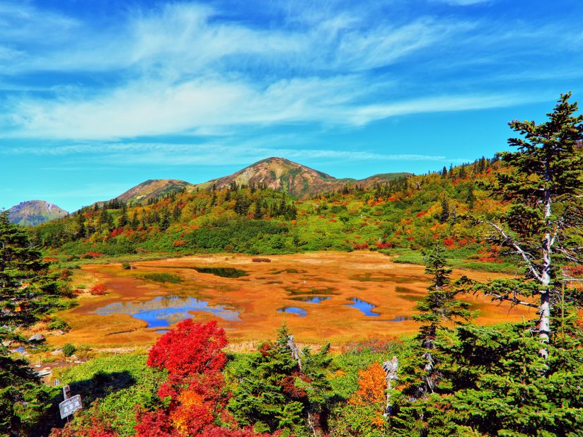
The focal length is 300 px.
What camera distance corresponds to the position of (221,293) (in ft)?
197

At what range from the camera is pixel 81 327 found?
39.5m

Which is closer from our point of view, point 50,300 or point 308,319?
point 50,300

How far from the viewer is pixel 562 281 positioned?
1002 centimetres

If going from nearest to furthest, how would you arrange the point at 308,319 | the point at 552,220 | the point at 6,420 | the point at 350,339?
the point at 552,220
the point at 6,420
the point at 350,339
the point at 308,319

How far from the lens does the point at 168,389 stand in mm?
17122

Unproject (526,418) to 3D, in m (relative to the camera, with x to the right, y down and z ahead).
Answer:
(6.07, 5.17, 7.75)

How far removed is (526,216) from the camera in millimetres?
11155

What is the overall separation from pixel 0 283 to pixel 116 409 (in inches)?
424

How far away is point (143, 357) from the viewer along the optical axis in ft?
93.6

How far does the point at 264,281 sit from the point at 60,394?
52064mm

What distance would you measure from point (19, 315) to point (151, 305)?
3859 cm

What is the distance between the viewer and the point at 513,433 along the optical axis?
25.2ft

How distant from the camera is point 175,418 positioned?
1510cm

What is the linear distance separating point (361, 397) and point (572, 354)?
1589cm

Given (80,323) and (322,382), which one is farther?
(80,323)

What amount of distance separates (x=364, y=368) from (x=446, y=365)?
1303 centimetres

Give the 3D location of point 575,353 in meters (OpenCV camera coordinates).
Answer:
(8.02, 3.84, 8.50)

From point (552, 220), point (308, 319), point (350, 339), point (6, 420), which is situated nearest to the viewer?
point (552, 220)

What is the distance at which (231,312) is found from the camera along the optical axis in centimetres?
4713

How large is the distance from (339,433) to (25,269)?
793 inches

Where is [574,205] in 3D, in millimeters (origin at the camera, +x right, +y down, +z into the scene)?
(9843, -441, 10468)

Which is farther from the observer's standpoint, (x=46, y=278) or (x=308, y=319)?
(x=308, y=319)
